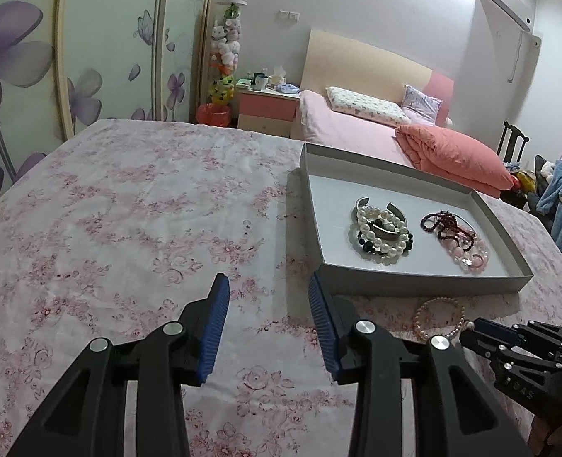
camera depth of pixel x=361, y=264:
23 centimetres
pixel x=304, y=18 farther than pixel x=225, y=262 by:
135 centimetres
pixel x=227, y=113 vs pixel x=471, y=289 farther:
pixel x=227, y=113
depth reading for pixel x=248, y=216:
25 centimetres
